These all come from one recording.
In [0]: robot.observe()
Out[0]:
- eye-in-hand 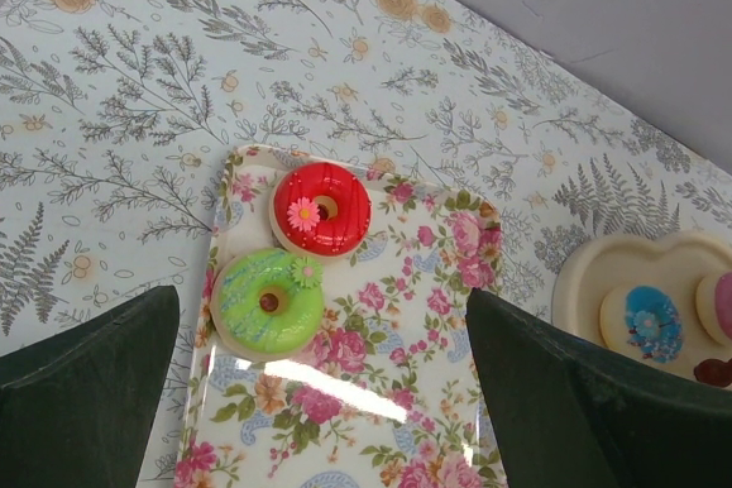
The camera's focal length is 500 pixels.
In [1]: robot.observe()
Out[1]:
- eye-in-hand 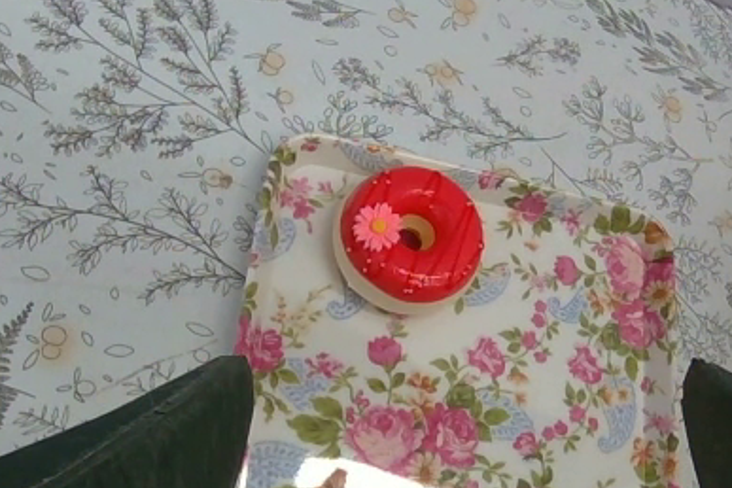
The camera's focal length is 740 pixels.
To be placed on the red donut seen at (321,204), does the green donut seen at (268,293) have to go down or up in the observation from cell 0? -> Up.
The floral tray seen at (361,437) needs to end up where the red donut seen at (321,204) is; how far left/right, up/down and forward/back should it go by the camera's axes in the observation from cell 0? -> Left: 1.0 inches; up: 5.9 inches; forward: 0.3 inches.
